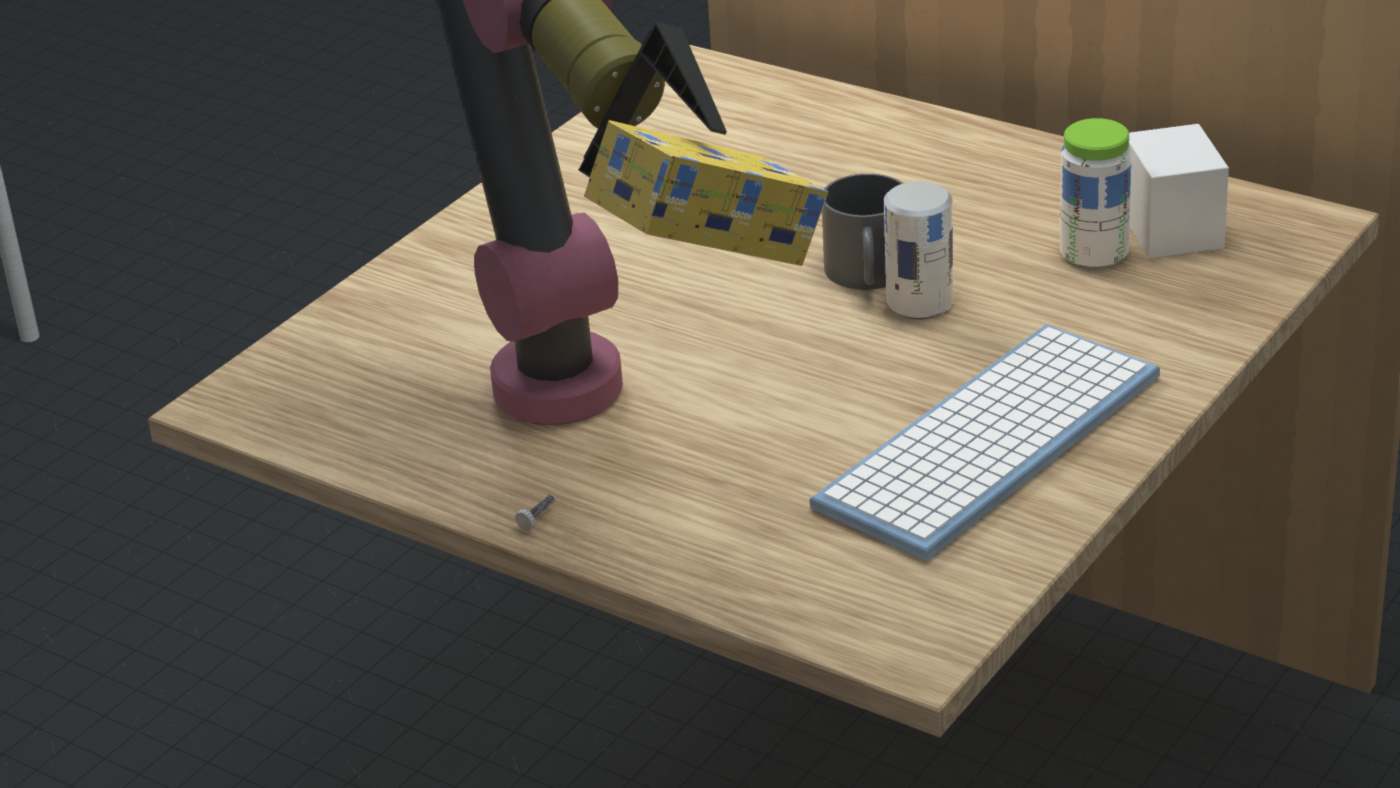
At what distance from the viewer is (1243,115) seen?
9.559ft

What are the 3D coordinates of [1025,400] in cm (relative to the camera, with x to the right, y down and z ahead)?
(30.0, 0.6, 251.2)

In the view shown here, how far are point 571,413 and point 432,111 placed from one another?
2150 millimetres

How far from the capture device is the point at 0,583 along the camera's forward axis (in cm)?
355.8

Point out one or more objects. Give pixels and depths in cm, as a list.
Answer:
- can (919, 249): 261.9 cm
- box (704, 194): 209.4 cm

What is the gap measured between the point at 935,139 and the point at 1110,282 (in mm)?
351

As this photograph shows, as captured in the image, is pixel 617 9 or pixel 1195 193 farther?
pixel 617 9

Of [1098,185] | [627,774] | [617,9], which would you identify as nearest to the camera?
[1098,185]

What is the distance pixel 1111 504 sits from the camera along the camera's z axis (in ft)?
7.851

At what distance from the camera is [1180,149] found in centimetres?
272.8

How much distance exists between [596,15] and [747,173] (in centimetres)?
25.8

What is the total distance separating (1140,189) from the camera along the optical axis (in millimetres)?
2731

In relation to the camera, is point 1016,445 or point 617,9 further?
point 617,9

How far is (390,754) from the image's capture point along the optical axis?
10.584 feet

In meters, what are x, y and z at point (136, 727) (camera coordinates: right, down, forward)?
(-0.682, 0.404, 3.296)

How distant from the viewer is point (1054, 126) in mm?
3062

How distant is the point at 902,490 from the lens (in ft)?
7.875

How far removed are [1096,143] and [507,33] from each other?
0.641m
